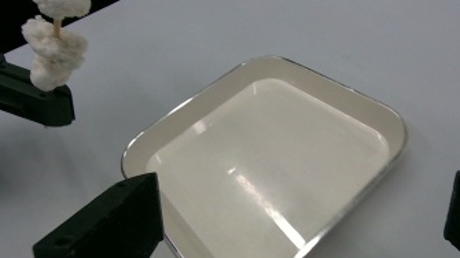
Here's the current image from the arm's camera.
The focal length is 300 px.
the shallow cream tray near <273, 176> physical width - 0.154 m.
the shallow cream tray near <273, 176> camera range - 0.191 m.
